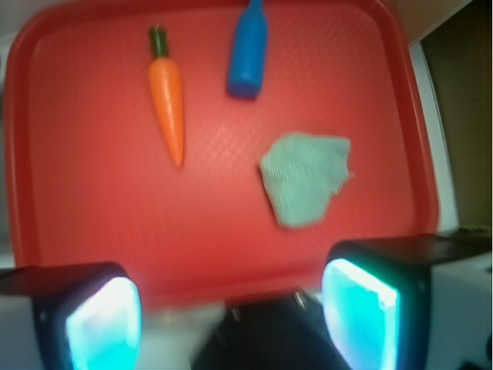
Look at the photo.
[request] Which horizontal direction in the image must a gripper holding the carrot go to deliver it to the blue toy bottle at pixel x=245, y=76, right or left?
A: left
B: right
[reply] B: right
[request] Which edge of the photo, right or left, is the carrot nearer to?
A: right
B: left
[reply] B: left
